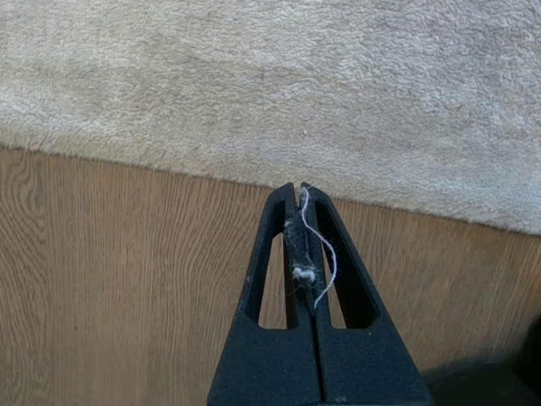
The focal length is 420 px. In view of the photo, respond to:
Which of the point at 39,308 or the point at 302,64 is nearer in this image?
the point at 302,64

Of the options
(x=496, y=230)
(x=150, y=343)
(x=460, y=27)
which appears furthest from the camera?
(x=150, y=343)

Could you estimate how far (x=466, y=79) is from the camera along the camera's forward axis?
0.402 meters

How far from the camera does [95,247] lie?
0.493 m

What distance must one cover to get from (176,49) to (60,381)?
47.9 centimetres

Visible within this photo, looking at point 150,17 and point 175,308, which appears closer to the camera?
point 150,17

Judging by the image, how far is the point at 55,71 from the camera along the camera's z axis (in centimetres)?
41.1

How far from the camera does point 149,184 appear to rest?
46.2 cm

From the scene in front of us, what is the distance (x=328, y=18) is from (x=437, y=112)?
0.136 m

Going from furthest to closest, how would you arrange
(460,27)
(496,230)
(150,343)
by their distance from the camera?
1. (150,343)
2. (496,230)
3. (460,27)

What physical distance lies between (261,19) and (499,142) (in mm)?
260

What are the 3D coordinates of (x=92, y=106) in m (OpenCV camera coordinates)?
(-0.178, -0.096, 0.422)

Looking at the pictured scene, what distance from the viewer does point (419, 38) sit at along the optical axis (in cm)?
39.0

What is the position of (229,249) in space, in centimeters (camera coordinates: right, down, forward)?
(-4.8, 5.4, 48.8)

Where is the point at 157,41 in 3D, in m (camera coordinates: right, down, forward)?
(-0.106, -0.151, 0.398)

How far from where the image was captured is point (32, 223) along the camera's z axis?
0.484 m

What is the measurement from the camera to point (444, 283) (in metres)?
0.494

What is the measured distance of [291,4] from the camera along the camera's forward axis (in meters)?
0.383

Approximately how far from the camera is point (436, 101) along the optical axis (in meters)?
0.410

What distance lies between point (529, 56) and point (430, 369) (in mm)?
380

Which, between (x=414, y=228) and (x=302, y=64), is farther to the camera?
(x=414, y=228)

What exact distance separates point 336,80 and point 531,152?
0.209 meters
